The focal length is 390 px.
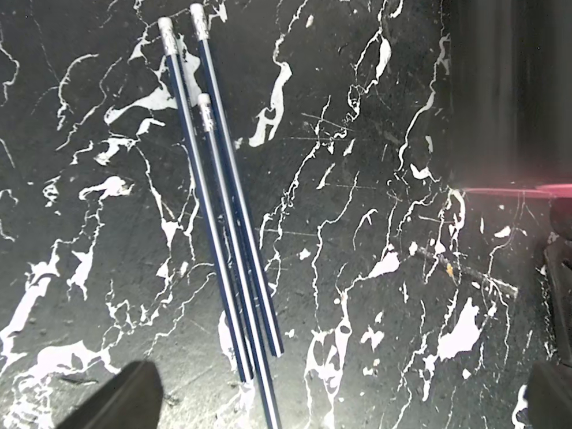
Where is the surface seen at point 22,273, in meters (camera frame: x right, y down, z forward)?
(-0.119, 0.023, 0.206)

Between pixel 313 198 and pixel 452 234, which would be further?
pixel 452 234

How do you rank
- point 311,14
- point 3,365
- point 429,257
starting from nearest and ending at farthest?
1. point 3,365
2. point 311,14
3. point 429,257

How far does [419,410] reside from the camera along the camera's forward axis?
0.834 ft

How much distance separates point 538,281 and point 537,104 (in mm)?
161

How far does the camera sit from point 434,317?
256 millimetres

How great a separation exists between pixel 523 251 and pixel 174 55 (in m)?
0.27

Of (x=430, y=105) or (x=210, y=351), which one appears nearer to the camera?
(x=210, y=351)

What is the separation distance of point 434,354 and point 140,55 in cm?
24.5

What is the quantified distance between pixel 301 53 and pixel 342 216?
0.321 feet

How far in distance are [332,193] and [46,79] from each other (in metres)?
0.16

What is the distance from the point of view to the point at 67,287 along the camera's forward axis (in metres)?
0.21

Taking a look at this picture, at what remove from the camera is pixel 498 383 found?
0.27 m

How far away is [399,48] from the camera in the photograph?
9.67 inches

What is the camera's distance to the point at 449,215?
0.26m

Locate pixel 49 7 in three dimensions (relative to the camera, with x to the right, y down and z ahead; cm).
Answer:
(-11.6, -9.8, 20.3)

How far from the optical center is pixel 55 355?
0.21 metres

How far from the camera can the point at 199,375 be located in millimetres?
224

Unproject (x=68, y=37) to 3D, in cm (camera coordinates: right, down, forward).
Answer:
(-10.7, -8.5, 20.5)

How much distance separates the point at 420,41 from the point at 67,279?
0.803 ft

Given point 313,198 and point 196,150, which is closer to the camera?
point 196,150

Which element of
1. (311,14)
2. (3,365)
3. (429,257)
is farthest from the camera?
(429,257)

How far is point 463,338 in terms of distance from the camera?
26.1 centimetres
